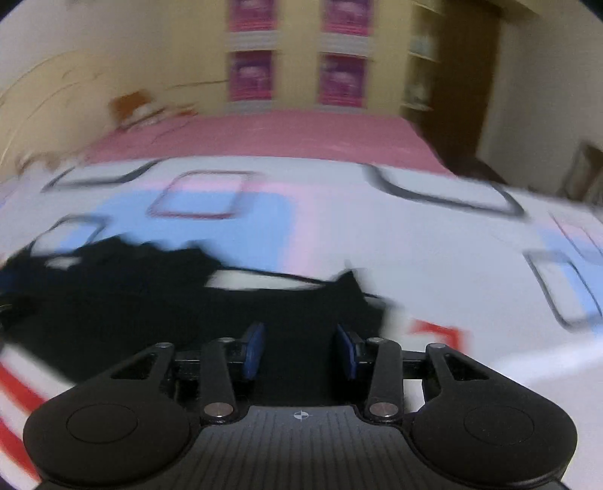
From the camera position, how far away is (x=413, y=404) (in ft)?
0.409

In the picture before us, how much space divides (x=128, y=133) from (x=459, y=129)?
316.8cm

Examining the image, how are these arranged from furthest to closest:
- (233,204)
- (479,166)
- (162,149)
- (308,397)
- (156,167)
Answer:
(479,166) > (162,149) > (156,167) > (233,204) > (308,397)

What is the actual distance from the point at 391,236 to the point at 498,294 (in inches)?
4.69

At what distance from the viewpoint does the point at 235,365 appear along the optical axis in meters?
0.090

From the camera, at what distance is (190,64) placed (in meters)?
1.874

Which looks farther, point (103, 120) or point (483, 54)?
point (483, 54)

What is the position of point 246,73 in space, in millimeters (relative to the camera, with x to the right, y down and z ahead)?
(-475, -1575, 1970)

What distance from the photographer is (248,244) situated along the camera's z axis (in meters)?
0.245

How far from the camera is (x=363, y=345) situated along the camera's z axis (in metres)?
0.099

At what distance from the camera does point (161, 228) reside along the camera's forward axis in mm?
259

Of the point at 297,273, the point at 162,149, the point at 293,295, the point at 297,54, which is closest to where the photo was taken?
the point at 293,295

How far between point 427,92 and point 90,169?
9.880 feet

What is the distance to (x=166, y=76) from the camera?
1916 mm

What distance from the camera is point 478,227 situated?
0.287 meters

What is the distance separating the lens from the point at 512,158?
2.244 meters

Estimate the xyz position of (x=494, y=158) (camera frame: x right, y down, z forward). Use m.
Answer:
(2.231, -1.178, 2.564)

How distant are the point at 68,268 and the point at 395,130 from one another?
5.380ft

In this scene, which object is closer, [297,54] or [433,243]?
[433,243]

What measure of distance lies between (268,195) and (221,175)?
86 millimetres

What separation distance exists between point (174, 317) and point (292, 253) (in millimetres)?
111

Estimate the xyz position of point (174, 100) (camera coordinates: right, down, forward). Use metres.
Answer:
(-1.174, -1.462, 2.084)

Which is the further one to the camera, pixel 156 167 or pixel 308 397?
pixel 156 167
